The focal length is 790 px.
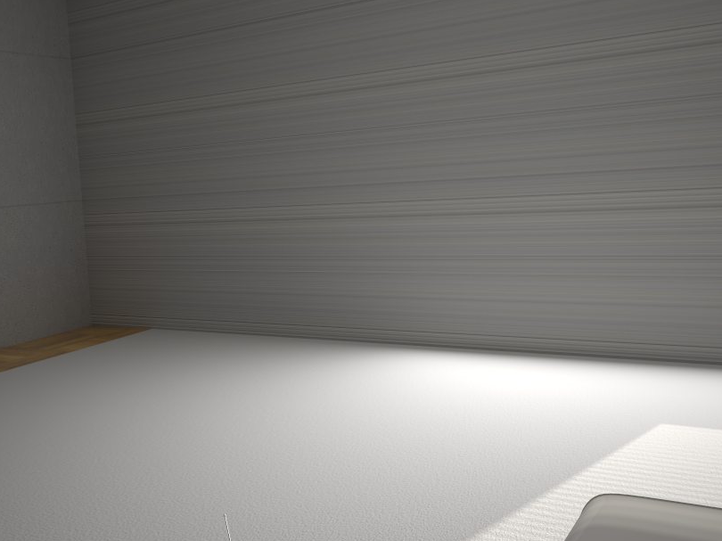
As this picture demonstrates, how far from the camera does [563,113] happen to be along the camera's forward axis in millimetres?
4605

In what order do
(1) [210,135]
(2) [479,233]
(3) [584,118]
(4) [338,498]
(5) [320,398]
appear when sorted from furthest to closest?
(1) [210,135]
(2) [479,233]
(3) [584,118]
(5) [320,398]
(4) [338,498]

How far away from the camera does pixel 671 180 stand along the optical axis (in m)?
4.38

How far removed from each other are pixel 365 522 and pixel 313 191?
3148 millimetres

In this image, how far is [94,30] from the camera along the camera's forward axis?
20.9ft

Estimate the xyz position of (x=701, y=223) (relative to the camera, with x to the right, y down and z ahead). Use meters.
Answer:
(1.84, -0.26, 4.34)

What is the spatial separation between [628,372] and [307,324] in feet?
7.45

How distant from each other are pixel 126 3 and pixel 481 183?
11.0ft

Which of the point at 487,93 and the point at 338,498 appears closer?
the point at 338,498

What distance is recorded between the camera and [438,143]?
5.02 m

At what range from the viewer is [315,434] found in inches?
144

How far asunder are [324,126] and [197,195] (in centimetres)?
128

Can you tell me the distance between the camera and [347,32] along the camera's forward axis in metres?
5.22

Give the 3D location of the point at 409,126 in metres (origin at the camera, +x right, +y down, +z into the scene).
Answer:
(0.32, -0.94, 5.10)

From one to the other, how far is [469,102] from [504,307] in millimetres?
1300

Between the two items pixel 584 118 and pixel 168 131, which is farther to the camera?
pixel 168 131

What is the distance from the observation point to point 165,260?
6.32 m

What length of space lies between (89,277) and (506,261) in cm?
376

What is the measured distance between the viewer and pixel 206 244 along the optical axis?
20.0ft

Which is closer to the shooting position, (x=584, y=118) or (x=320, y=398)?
(x=320, y=398)

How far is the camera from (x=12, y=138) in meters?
6.08

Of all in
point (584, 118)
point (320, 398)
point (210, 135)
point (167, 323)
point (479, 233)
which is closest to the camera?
point (320, 398)

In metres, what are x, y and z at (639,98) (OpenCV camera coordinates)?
(1.55, -0.96, 4.39)
